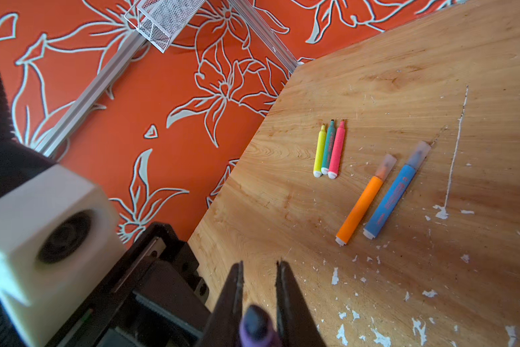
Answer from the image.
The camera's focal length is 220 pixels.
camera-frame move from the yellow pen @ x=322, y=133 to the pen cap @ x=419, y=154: 7.7 cm to the right, 3.4 cm down and 17.1 cm back
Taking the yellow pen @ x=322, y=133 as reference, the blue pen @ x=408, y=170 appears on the right side in the photo.
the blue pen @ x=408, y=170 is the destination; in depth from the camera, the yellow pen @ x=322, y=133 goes closer
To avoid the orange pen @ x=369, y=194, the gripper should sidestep left.
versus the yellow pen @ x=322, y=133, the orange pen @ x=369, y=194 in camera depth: closer
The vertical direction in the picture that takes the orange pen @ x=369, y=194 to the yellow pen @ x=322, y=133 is up.
